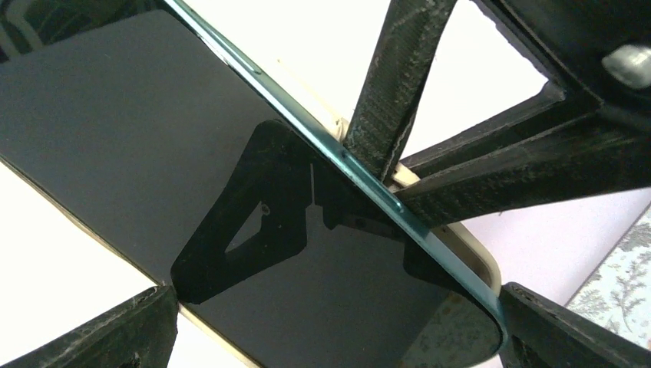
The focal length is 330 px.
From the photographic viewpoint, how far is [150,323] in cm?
8.1

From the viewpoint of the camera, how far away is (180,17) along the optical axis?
68 mm

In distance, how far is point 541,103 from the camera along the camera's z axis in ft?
0.267

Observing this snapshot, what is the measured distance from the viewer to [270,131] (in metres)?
0.073

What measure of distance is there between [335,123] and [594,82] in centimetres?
4.6

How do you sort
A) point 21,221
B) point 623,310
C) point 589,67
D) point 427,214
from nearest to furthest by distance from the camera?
point 589,67 < point 427,214 < point 21,221 < point 623,310

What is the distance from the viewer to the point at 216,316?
4.02 inches

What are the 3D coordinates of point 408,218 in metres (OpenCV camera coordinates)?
(0.018, 0.008, 0.075)

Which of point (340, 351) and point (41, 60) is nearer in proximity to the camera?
point (41, 60)

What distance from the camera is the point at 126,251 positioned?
9.7 cm

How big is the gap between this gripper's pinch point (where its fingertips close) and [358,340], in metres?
0.013

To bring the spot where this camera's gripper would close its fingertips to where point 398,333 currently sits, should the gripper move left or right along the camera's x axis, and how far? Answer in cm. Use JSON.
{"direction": "right", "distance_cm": 1.8}

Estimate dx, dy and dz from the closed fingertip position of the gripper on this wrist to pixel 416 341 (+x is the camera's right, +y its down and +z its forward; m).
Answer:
(0.023, 0.009, -0.004)

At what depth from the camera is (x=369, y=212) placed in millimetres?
75

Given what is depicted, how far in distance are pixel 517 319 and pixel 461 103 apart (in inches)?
15.83

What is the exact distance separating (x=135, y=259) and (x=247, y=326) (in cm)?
3.9

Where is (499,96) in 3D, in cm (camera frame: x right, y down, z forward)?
(23.3, -11.7, 44.6)

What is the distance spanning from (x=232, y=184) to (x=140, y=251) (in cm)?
4.0

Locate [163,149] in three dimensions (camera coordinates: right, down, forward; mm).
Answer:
(-41, -8, 82)

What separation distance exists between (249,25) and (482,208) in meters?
0.399

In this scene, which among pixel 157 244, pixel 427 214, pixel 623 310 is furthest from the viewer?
pixel 623 310

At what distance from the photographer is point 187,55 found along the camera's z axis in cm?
7.1

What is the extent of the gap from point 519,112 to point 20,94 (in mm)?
129

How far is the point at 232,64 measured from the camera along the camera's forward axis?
0.069 meters

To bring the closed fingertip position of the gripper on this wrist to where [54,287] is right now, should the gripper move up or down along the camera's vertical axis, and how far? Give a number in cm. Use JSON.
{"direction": "down", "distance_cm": 8.7}

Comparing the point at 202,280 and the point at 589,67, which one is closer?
the point at 589,67

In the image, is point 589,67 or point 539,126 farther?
point 539,126
